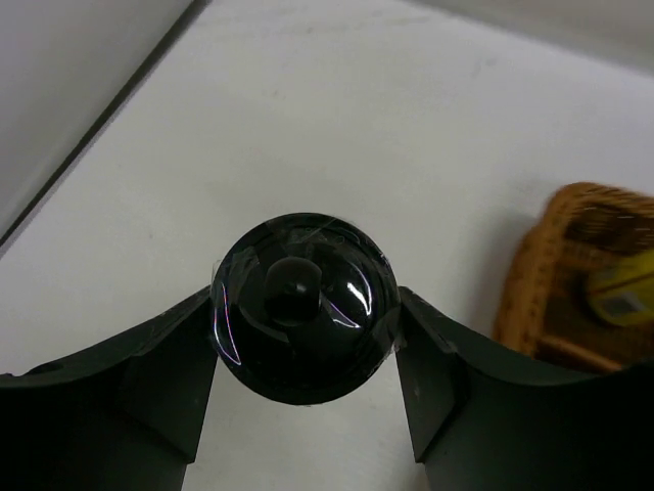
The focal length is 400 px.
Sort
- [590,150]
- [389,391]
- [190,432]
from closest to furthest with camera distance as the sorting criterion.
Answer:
[190,432] → [389,391] → [590,150]

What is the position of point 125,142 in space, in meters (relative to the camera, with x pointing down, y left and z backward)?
(-0.101, 0.181, -0.368)

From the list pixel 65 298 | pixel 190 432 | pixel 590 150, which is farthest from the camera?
pixel 590 150

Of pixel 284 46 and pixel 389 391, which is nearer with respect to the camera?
pixel 389 391

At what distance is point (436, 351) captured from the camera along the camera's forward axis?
0.089m

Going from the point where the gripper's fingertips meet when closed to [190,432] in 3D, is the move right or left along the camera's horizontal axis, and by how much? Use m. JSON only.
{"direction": "left", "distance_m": 0.032}

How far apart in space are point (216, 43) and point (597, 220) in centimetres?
38.7

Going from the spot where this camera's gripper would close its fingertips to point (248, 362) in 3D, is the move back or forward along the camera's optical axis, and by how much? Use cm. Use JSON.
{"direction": "back", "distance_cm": 3.1}

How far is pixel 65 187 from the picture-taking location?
0.352 meters

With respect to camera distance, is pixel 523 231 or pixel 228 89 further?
pixel 228 89

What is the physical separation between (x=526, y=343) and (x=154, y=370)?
22.2 centimetres

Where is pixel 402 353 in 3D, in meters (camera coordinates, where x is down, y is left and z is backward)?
(0.033, -0.026, -0.128)

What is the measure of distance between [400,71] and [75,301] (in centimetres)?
36.1

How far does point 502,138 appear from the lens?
365 mm

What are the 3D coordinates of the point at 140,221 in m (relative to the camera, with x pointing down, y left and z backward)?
(-0.025, 0.153, -0.338)

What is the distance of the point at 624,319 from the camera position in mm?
264

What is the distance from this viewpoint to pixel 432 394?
0.093m

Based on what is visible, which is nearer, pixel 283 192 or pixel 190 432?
pixel 190 432

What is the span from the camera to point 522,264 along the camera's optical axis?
0.940 feet

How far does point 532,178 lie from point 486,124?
0.067 m

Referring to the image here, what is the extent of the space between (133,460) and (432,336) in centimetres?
6.9

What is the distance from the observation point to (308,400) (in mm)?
118

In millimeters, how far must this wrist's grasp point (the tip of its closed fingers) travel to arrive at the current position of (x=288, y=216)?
33

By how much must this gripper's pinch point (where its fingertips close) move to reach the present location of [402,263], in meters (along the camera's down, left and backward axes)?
(-0.007, -0.071, -0.172)

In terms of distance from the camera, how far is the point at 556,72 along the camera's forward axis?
394mm

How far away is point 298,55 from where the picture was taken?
404 millimetres

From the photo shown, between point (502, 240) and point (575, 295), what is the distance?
67mm
